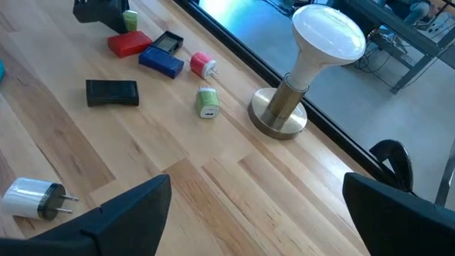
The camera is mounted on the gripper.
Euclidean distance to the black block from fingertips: 0.288 m.
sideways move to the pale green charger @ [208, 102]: Left 0.054 m.
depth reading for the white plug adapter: 0.209 m.
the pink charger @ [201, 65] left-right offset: Left 0.073 m.
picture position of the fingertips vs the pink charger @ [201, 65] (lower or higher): Lower.
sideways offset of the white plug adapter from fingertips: Left 0.184 m.
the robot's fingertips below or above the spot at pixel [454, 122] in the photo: Below.
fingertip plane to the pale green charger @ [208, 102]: 0.256 m.
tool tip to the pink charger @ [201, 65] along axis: 0.330 m.
